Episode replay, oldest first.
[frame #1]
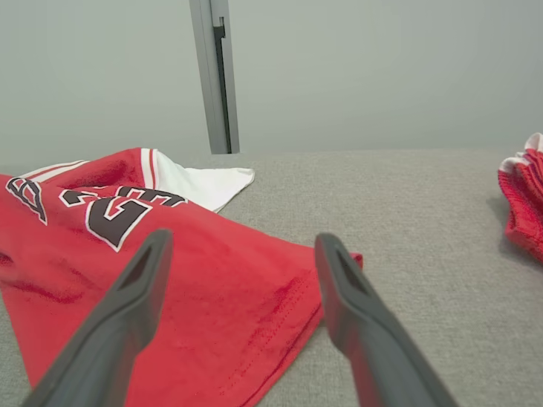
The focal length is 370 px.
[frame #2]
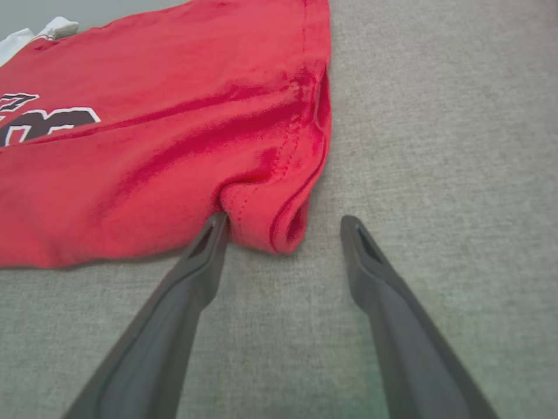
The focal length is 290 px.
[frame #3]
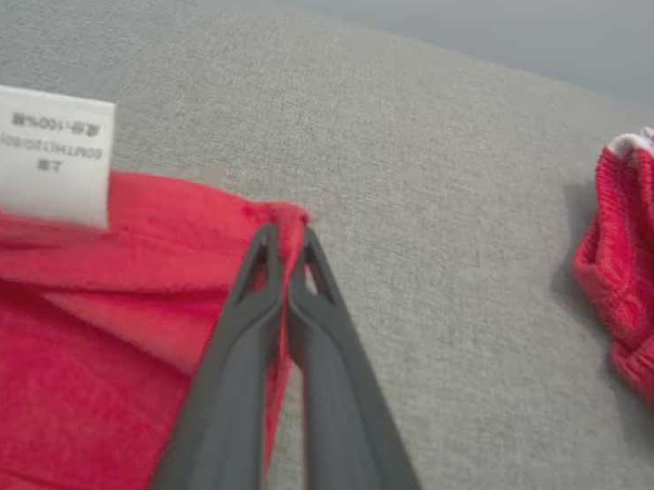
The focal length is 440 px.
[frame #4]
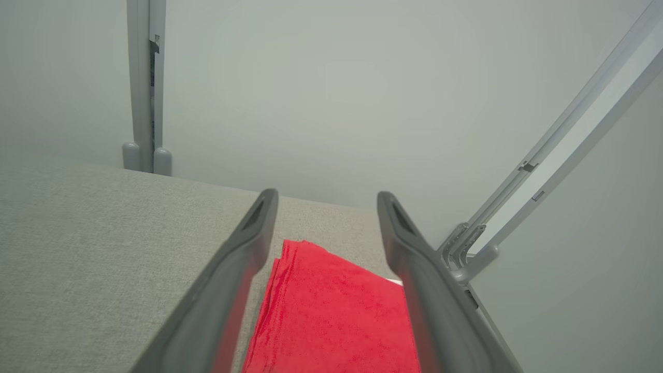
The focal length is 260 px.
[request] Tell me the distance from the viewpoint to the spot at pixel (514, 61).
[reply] Around 49.9 centimeters
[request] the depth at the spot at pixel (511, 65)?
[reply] Around 50.4 centimeters
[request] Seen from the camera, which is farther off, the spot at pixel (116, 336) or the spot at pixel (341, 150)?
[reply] The spot at pixel (341, 150)
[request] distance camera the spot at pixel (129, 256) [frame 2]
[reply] Around 12.1 centimeters
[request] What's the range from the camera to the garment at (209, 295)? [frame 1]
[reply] Around 21.0 centimeters
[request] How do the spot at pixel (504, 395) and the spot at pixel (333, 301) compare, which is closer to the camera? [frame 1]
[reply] The spot at pixel (333, 301)
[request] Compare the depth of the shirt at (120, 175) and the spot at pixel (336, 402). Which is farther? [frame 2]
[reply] The shirt at (120, 175)
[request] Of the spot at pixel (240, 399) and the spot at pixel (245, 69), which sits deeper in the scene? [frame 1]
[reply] The spot at pixel (245, 69)
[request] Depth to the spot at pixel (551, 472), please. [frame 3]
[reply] Around 15.1 centimeters
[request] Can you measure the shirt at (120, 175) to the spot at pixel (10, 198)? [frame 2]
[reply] Around 7.2 centimeters
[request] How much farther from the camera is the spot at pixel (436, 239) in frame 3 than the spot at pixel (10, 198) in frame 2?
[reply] 5.0 centimeters
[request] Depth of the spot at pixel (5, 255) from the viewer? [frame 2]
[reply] Around 13.3 centimeters
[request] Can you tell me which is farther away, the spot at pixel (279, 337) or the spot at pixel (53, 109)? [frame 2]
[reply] The spot at pixel (53, 109)
